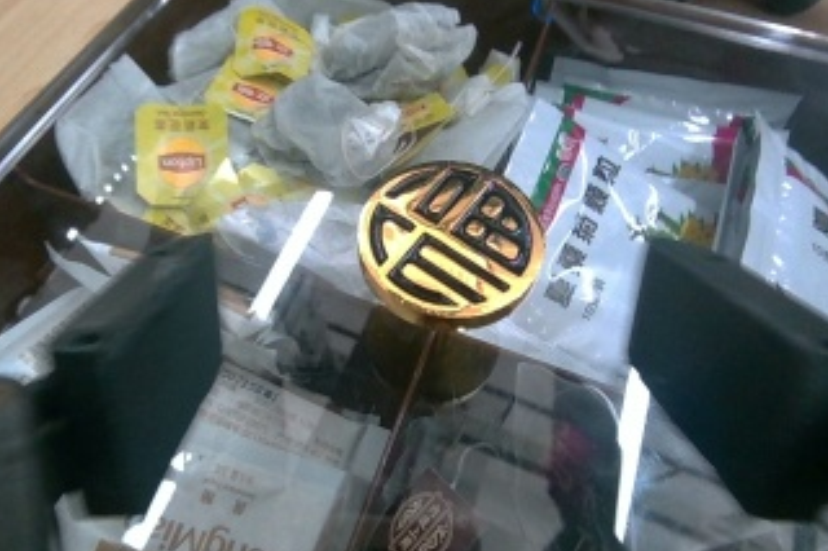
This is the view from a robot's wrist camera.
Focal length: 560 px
1. Ignore everything else; how wide is the round black-and-gold medallion? Tell me briefly.
For the round black-and-gold medallion, the width is 31 mm.
2. Tell me the distance from the viewpoint to the round black-and-gold medallion. Tell me briefly.
From the viewpoint of this photo, the round black-and-gold medallion is 99 mm away.
